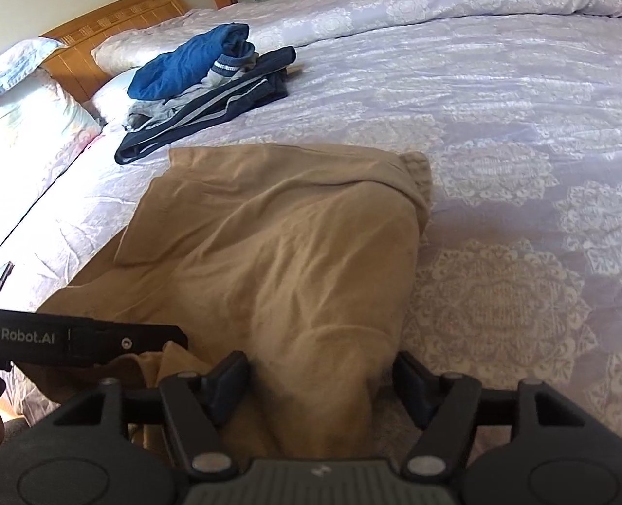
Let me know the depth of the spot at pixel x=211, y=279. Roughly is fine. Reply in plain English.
The distance from the camera to the spot at pixel x=211, y=279 comes out to 177 mm.
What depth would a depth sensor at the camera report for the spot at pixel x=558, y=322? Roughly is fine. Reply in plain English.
The camera is separated from the spot at pixel x=558, y=322 by 150 mm.
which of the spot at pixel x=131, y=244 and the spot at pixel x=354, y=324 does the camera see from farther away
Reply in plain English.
In this photo, of the spot at pixel x=131, y=244 and the spot at pixel x=354, y=324, the more distant one is the spot at pixel x=131, y=244.
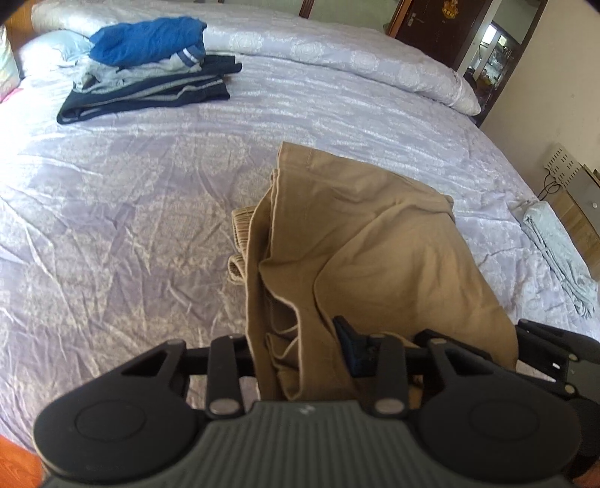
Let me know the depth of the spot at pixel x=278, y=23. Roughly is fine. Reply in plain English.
The distance from the camera to the spot at pixel x=278, y=23 comes out to 787 mm.
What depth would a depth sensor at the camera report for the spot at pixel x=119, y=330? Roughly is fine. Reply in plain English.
The camera is separated from the spot at pixel x=119, y=330 by 164 mm.
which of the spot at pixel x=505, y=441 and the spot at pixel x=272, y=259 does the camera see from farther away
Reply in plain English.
In this photo, of the spot at pixel x=505, y=441 and the spot at pixel x=272, y=259, the more distant one is the spot at pixel x=272, y=259.
